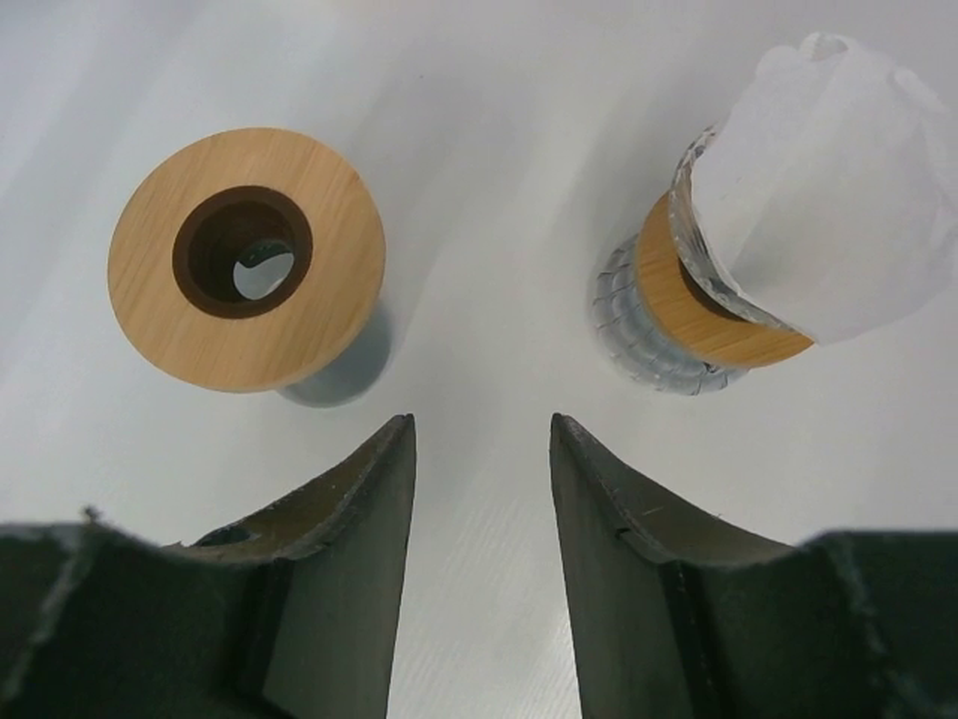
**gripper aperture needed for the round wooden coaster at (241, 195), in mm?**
120

